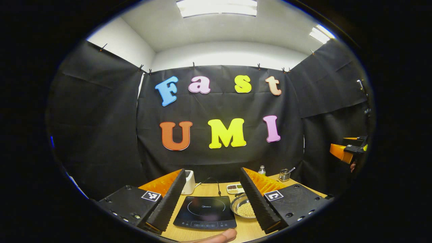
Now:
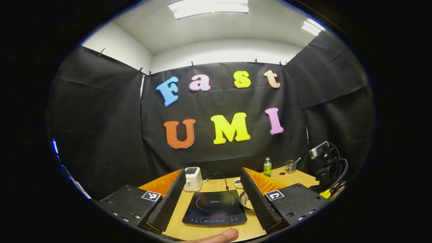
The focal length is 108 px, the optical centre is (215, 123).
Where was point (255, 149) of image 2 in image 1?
[251, 156]
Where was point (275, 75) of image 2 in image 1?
[277, 81]
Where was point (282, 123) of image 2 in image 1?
[280, 131]
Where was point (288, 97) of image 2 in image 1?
[288, 105]
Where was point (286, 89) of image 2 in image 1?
[286, 97]
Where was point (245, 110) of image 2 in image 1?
[243, 116]
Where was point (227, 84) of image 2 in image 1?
[227, 88]
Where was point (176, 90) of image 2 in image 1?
[175, 91]
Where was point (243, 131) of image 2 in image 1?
[239, 137]
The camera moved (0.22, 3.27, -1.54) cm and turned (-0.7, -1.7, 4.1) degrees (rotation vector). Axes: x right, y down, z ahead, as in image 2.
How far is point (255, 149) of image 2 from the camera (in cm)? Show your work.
Same point in image 1: (251, 156)
Lens distortion: too large to triangulate
Depth: about 94.5 cm
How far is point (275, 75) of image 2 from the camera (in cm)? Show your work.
Same point in image 1: (277, 81)
Lens distortion: too large to triangulate
Depth: about 109.6 cm
